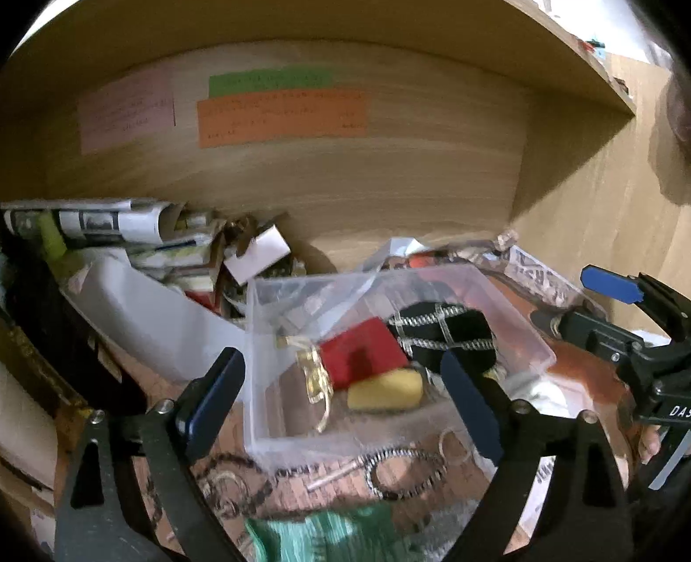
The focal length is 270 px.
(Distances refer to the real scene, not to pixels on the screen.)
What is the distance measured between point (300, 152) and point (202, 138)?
124mm

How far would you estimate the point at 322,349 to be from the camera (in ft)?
0.829

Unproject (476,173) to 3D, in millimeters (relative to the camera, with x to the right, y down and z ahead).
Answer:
(218, -178, 384)

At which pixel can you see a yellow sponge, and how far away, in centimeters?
(385, 391), 20.9 centimeters

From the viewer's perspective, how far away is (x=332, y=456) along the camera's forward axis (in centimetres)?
17.0

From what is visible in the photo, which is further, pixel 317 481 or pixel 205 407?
pixel 317 481

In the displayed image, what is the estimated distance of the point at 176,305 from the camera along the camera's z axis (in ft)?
0.730

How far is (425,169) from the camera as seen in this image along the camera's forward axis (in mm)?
361

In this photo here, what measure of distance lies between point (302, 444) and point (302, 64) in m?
0.358

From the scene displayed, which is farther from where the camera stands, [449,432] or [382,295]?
[382,295]

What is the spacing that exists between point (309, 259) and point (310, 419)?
0.237m

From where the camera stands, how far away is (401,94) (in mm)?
285

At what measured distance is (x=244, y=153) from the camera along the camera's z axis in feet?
0.927

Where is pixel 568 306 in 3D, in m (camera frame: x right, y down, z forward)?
(0.382, 0.045, 0.343)

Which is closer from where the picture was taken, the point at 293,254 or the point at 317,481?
the point at 317,481

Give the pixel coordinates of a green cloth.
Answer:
(326,539)

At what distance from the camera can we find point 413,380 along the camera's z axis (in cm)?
21.4

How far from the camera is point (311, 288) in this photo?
26.7 centimetres

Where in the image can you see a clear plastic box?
[273,438]

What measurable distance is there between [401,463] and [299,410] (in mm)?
102
